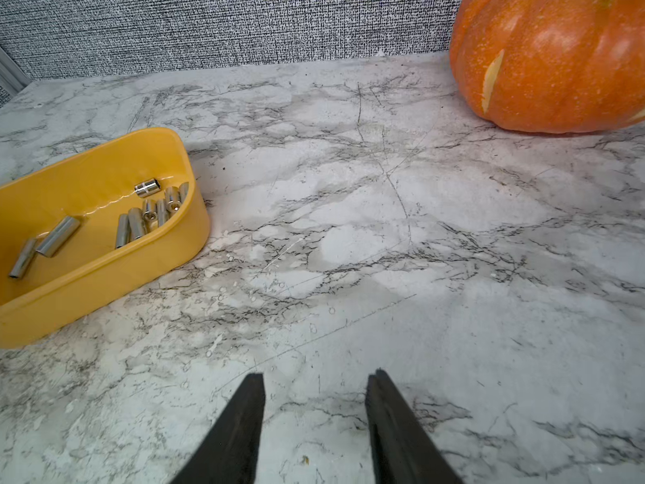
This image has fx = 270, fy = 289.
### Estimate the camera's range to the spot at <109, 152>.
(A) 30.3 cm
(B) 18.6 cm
A

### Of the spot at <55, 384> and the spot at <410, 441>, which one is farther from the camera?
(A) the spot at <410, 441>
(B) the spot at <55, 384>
B

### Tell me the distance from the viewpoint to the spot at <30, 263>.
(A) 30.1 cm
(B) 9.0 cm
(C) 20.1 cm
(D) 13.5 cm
A

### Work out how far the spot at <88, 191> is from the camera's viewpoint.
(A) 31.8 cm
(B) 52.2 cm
A

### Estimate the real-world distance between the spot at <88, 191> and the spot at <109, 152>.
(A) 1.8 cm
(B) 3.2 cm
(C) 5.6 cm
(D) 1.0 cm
C

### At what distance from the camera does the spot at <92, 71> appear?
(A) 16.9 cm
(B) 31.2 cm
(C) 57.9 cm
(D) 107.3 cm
C

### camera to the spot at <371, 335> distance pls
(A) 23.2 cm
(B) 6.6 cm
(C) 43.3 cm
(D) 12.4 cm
A

